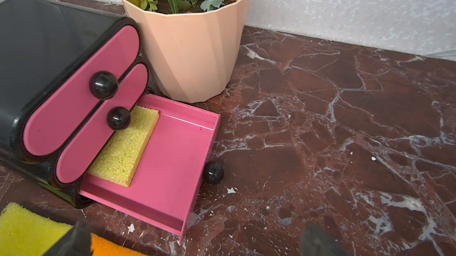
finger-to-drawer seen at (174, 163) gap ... 26.0 cm.
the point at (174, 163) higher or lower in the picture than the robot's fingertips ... Higher.
